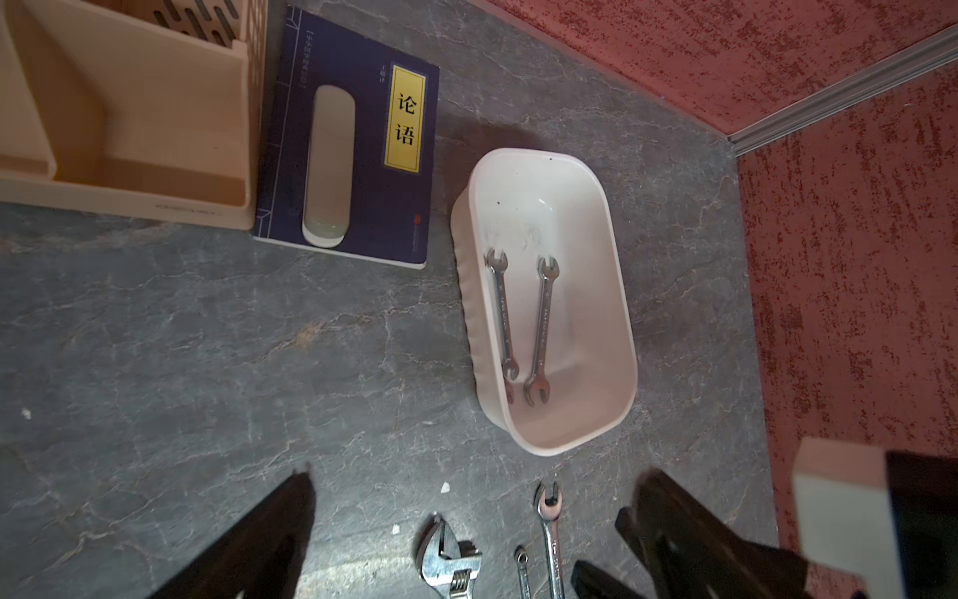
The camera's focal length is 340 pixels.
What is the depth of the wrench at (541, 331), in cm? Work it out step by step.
True size ≈ 14.0 cm
Endpoints: (536, 397), (547, 261)
Size in pixels = √((547 − 536)² + (397 − 261)²) = 136 px
Distance from the camera = focal length × true size / size in pixels = 340 × 14.0 / 136 = 35.0 cm
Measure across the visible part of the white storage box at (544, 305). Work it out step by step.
True size ≈ 24.6 cm
Endpoints: (519, 149), (568, 448)
Size in pixels = √((568 − 519)² + (448 − 149)²) = 303 px
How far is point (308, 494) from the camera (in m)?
0.094
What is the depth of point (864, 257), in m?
0.535
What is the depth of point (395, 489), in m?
0.275
